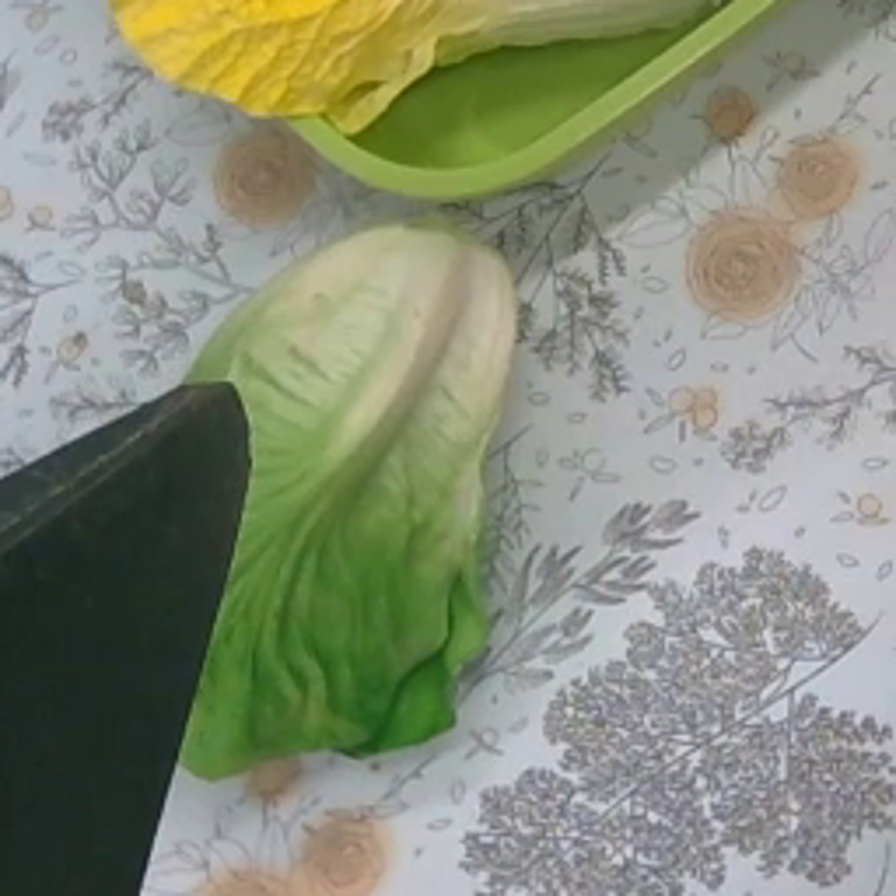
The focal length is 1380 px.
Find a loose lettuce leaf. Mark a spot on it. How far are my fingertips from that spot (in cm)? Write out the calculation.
Where the fingertips would meet: at (642, 424), depth: about 14.9 cm
Loose lettuce leaf: at (351, 474), depth: about 39.8 cm
Ahead = object depth - fingertip depth = 39.8 - 14.9 = 24.9 cm
Right of the fingertips: about -8.7 cm
Down from the fingertips: about 4.5 cm
Distance = sqrt(ahead^2 + right^2 + down^2) = sqrt(24.9^2 + (-8.7)^2 + 4.5^2) = 26.8 cm
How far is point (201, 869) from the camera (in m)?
0.459
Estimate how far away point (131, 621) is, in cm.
11.9
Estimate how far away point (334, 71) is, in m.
0.424
